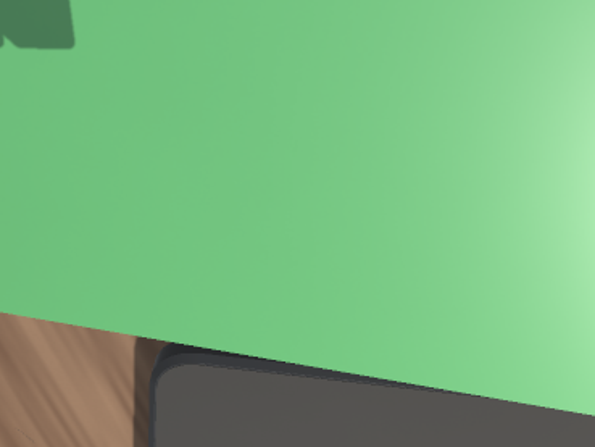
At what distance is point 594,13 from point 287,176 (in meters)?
0.06

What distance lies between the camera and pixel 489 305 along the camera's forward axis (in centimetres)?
18.3

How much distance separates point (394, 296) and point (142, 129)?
0.06 meters

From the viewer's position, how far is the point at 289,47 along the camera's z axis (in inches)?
6.10

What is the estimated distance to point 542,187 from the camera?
16.7cm

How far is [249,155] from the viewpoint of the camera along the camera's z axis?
0.550 ft

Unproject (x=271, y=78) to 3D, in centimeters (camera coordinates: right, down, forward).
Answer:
(-0.4, -2.3, 15.8)

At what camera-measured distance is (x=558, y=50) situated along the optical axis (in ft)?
0.50

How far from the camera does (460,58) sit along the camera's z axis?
154 millimetres

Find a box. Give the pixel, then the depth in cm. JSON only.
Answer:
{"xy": [358, 65], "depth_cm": 15.6}

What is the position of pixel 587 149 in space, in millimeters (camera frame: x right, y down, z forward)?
(48, -12, 161)

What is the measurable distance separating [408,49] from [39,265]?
0.260 feet

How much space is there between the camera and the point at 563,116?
15.8cm

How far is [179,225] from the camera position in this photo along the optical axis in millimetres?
178
